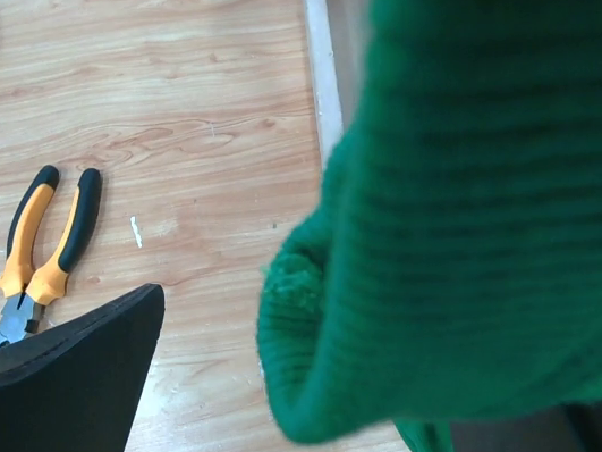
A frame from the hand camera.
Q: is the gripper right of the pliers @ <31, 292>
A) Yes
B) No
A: A)
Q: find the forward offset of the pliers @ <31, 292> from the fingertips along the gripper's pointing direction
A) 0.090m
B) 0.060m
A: A)
